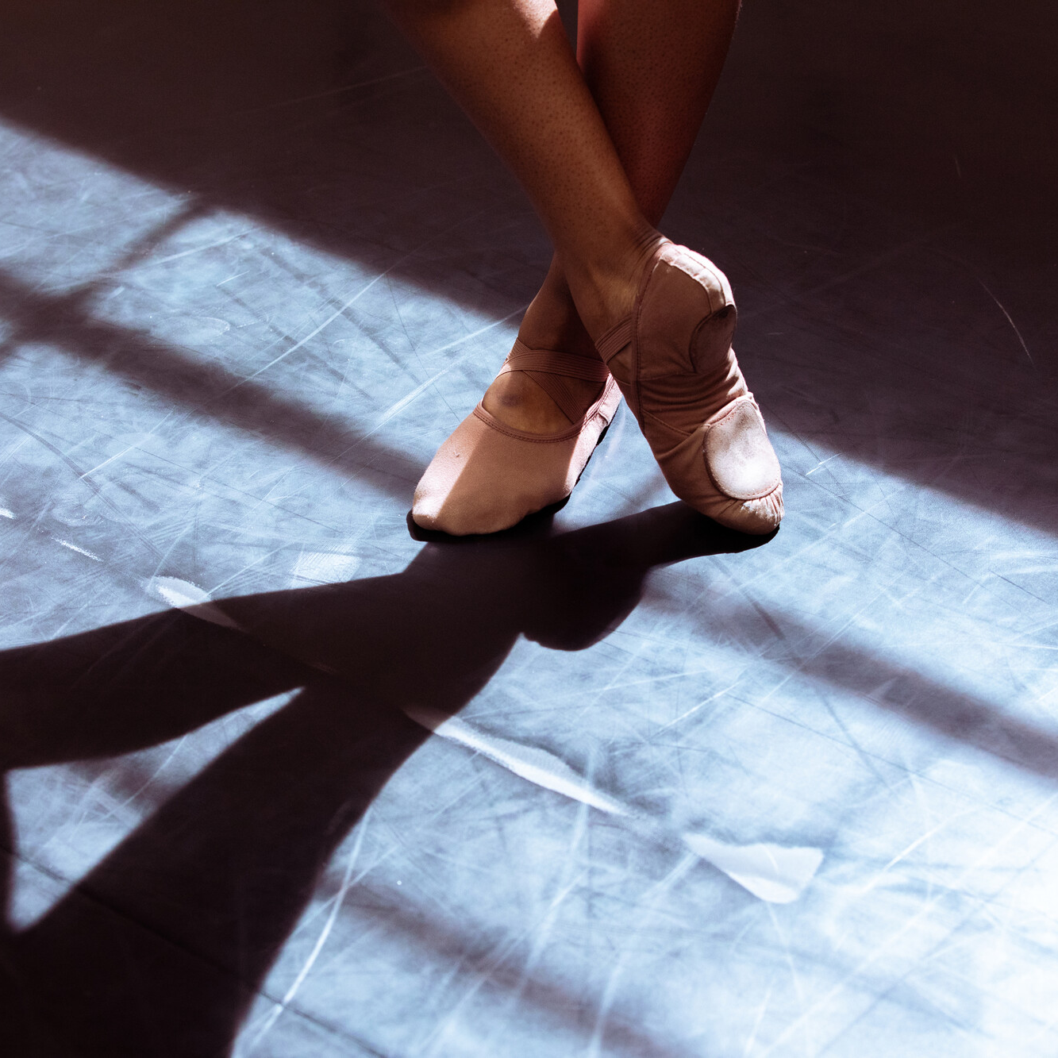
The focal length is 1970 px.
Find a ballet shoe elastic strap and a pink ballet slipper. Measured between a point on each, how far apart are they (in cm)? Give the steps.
Ballet shoe elastic strap: pixel (556, 377), depth ≈ 140.7 cm
Pink ballet slipper: pixel (694, 393), depth ≈ 133.4 cm
Gap in the image plane ≈ 9.4 cm
Depth gap = 140.7 - 133.4 = 7.3 cm
Total distance = √(gap in the image plane² + depth gap²) = √(9.4² + 7.3²) = 11.9 cm
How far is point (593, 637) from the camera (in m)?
1.30
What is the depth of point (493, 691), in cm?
126.5
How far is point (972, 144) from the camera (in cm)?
178.8
